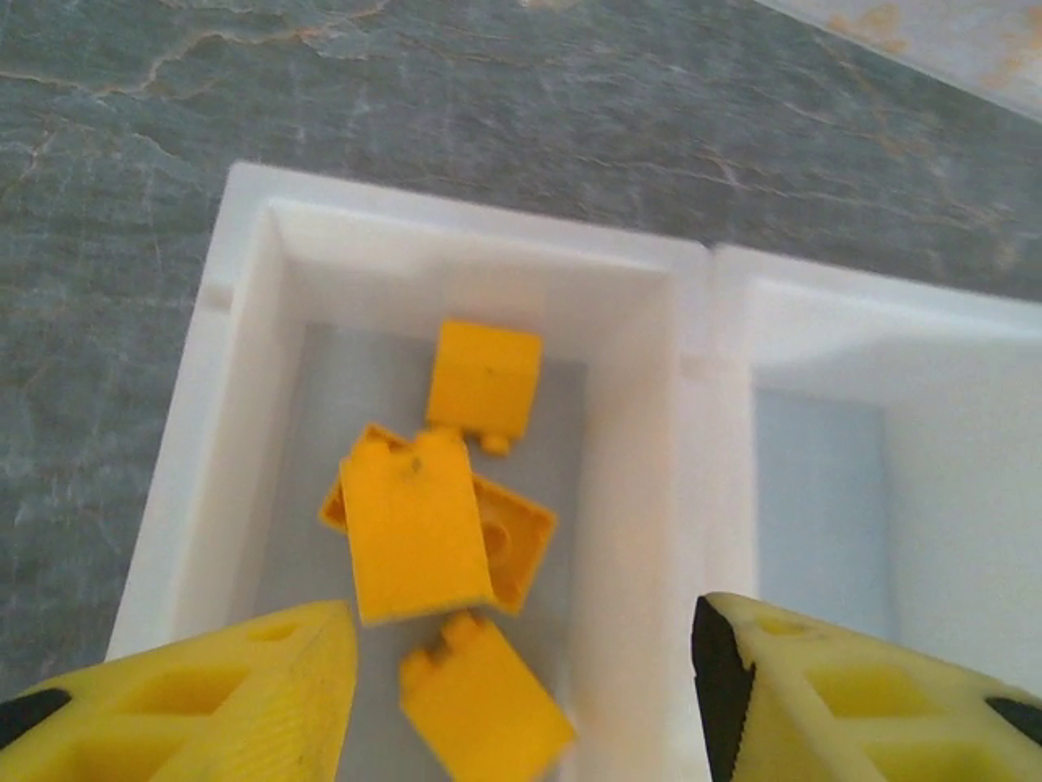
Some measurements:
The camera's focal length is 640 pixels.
* **the yellow-orange lego located at 485,367_width:** 3.1 centimeters
